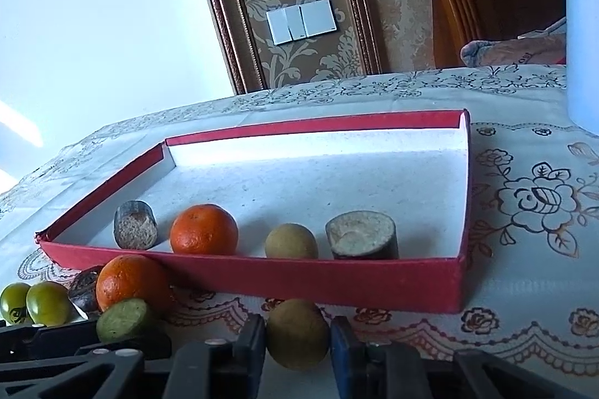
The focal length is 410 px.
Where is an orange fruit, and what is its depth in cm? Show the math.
Location: (203, 227)
Endpoints: (171, 228), (238, 230)
Apparent size = √((238 - 171)² + (230 - 228)²) = 67 px
Real size ≈ 4.2 cm
Distance from the camera = focal length · real size / apparent size = 410 · 4.2 / 67 = 25.7 cm
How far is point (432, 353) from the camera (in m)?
0.164
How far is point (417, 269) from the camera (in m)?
0.168
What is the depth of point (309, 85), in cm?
64.6
